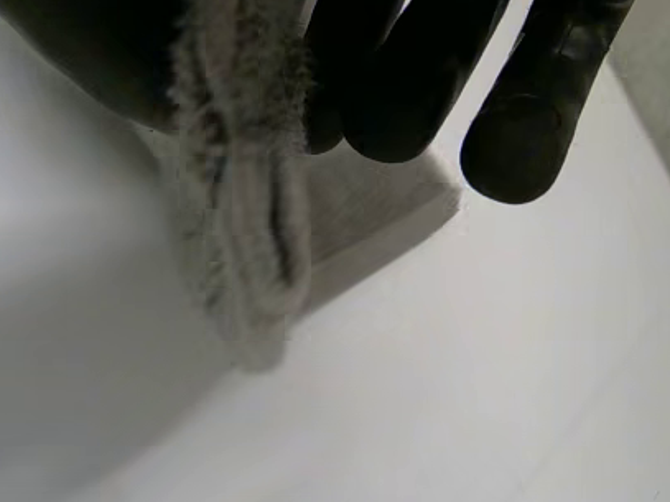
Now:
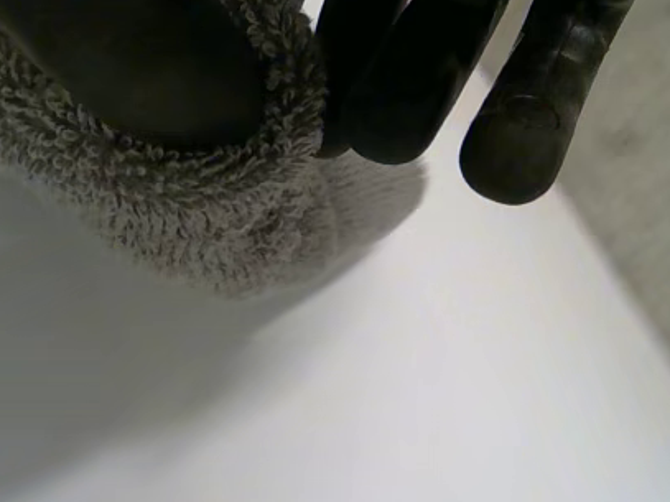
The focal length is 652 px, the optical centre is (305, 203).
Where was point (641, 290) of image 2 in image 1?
[635, 85]
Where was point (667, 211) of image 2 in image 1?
[665, 11]
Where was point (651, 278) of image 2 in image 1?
[644, 74]
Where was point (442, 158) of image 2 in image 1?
out of view
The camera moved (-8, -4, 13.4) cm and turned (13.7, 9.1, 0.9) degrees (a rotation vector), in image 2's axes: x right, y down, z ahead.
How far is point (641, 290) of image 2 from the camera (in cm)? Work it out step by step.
Match in image 1: (635, 85)
Lens distortion: small
Corrected for the turn = (635, 85) rotated by (-13.7, -9.1, -0.9) degrees = (509, 241)
Disparity in x = 509 - 641 = -132 px
Pixels from centre = 509 - 305 = 204 px
Depth = (focal length * move right - pixels from centre * move ahead) / disparity = (652 * (-8) - 204 * 13.4) / (-132) = (-5216 - 2733.6) / (-132) = -7949.6 / (-132) = 60.2 cm
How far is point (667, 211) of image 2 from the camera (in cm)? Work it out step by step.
Match in image 1: (665, 11)
Lens distortion: small
Corrected for the turn = (665, 11) rotated by (-13.7, -9.1, -0.9) degrees = (527, 175)
Disparity in x = 527 - 667 = -140 px
Pixels from centre = 527 - 305 = 222 px
Depth = (focal length * move right - pixels from centre * move ahead) / disparity = (652 * (-8) - 222 * 13.4) / (-140) = (-5216 - 2974.8) / (-140) = -8190.8 / (-140) = 58.5 cm
